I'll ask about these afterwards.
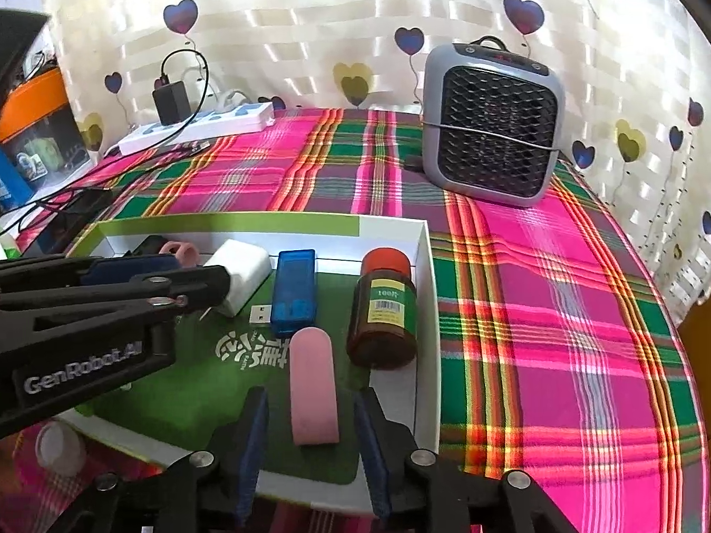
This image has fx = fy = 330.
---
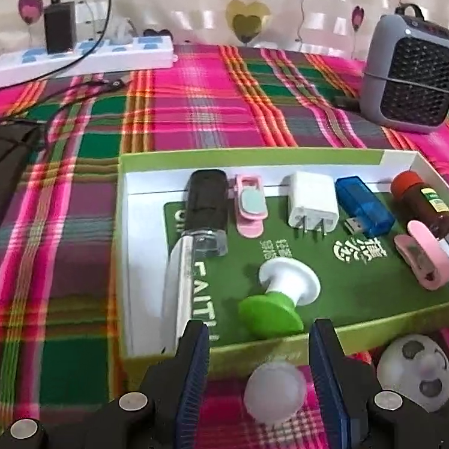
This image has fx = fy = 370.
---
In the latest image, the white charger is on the right.
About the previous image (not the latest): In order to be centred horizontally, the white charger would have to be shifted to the right.
